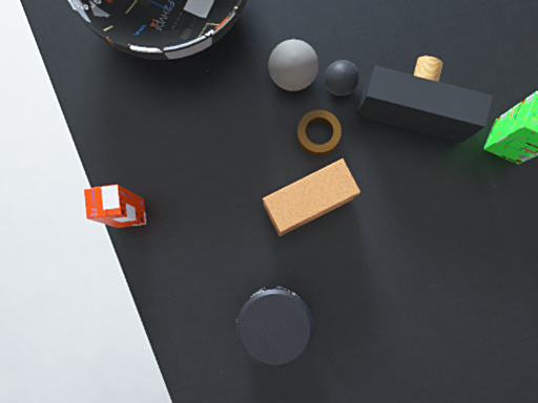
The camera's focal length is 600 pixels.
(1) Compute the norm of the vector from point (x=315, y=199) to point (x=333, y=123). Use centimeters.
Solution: 10.8
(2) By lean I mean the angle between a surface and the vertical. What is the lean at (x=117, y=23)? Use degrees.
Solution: 48
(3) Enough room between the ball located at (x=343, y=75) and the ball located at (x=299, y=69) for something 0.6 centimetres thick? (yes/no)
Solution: yes
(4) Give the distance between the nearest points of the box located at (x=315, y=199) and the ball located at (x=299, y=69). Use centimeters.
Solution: 9.7
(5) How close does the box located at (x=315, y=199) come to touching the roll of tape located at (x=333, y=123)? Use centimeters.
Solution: 2.1
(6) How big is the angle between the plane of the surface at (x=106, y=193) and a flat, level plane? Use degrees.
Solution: 0
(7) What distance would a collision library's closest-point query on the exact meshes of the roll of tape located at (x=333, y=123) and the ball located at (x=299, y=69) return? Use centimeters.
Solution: 2.7
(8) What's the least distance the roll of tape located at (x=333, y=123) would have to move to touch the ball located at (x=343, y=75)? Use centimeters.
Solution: 2.2
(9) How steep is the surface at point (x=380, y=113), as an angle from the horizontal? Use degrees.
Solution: 90
